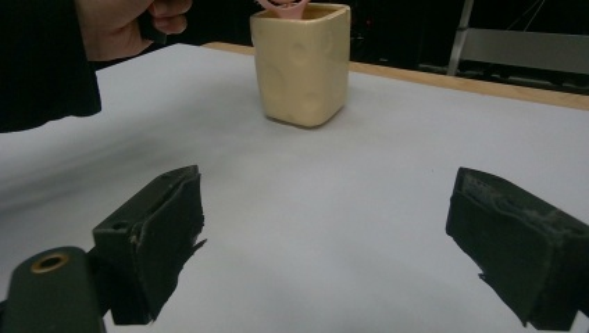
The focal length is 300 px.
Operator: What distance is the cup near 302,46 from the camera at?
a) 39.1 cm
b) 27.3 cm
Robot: b
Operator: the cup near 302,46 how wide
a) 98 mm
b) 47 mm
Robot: a
